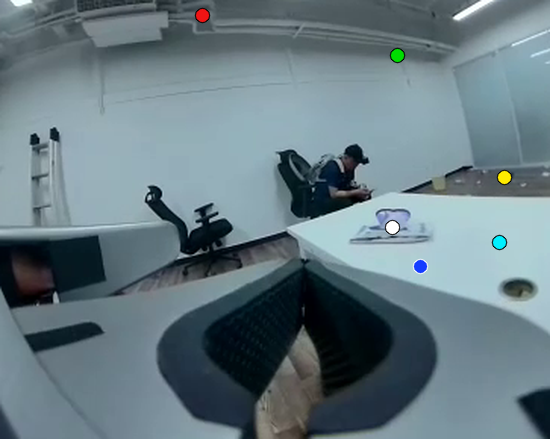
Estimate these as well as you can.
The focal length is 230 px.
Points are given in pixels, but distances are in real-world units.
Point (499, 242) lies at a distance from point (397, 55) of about 4.24 m.
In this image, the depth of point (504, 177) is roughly 2.55 m.
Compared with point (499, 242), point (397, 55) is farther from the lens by 2.59 m.
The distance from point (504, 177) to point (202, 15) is 4.78 m.
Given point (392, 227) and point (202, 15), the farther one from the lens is point (202, 15).
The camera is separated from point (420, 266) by 0.42 m.
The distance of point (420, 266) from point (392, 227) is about 0.16 m.
